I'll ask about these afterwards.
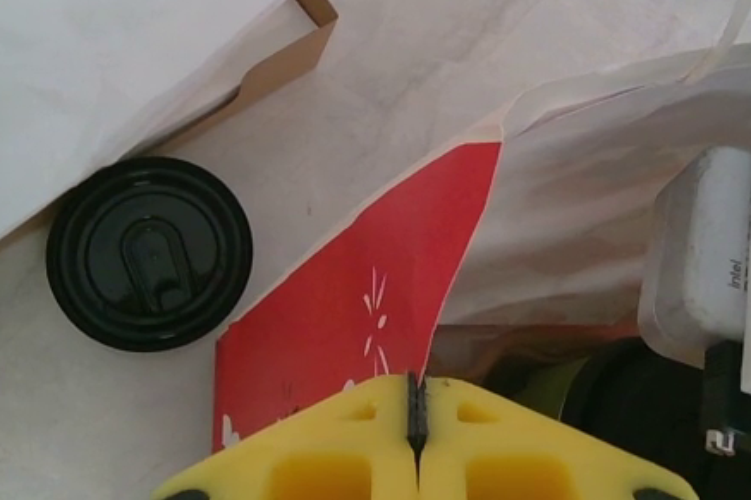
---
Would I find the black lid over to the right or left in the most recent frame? Left.
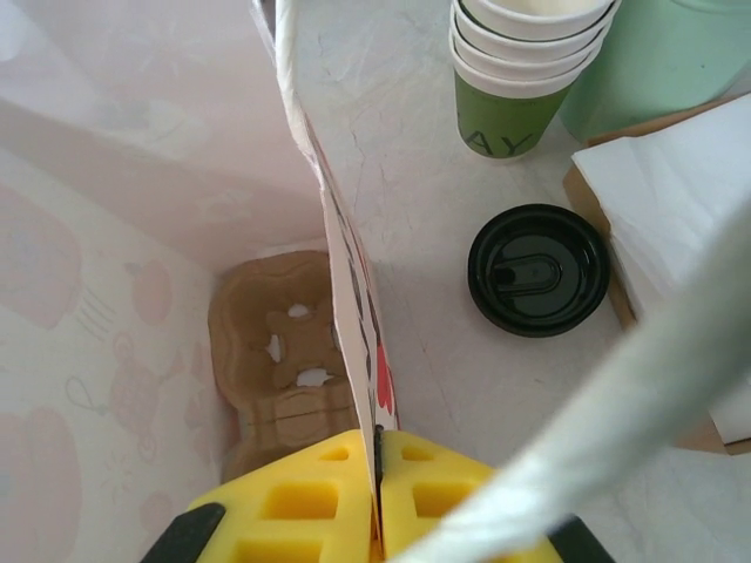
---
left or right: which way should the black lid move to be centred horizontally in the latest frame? Left.
